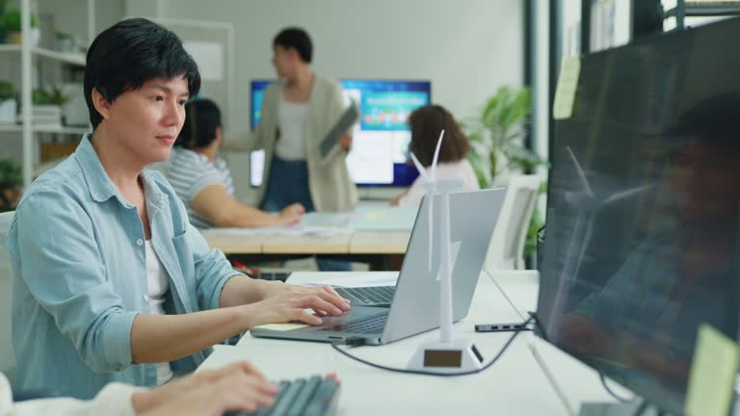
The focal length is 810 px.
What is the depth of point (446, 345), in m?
1.242
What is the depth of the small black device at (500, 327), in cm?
150.9
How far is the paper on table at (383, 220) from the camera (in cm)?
359.0
